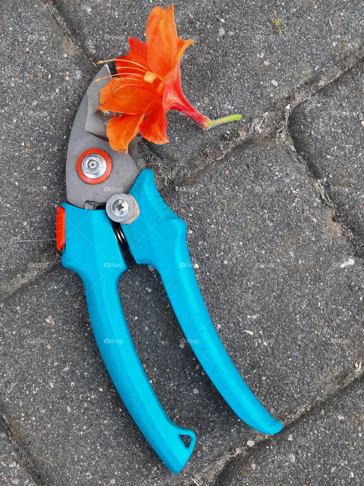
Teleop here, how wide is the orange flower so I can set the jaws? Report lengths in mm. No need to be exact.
71 mm

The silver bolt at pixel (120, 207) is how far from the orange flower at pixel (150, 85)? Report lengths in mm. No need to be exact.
61 mm

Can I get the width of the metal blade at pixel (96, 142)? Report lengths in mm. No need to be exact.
35 mm

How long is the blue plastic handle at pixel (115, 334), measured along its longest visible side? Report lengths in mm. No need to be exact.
142 mm

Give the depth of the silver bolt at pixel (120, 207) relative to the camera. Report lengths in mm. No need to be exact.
326 mm

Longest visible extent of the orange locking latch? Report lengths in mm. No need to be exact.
22 mm

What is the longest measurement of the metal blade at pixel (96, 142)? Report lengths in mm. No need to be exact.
69 mm

